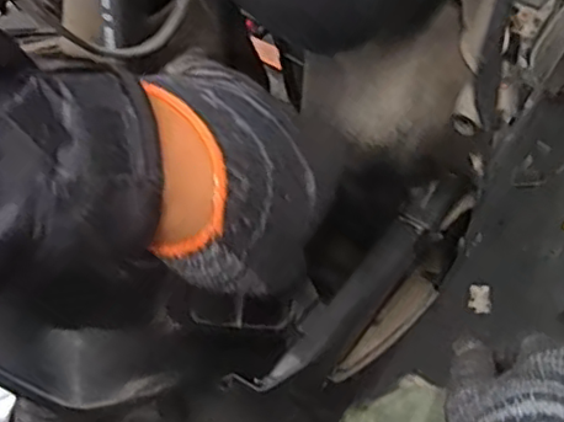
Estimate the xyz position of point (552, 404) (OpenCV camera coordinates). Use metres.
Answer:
(0.125, 0.089, 0.312)

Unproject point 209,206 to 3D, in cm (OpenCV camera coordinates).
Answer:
(-2.4, -0.2, 24.8)

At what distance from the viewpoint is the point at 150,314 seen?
1.113 feet

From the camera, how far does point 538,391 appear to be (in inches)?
12.46

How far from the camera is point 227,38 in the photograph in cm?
40.1

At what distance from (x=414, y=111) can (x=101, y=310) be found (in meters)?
0.173

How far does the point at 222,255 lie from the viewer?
10.31 inches

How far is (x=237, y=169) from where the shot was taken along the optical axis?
0.252m

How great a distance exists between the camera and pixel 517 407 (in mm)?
314

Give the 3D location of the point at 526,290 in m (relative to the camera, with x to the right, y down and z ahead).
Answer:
(0.338, 0.111, 0.941)

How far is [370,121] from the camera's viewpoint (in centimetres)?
35.9

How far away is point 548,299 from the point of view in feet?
3.030

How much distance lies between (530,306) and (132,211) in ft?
2.679

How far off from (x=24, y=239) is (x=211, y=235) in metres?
0.062

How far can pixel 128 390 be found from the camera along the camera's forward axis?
337 mm
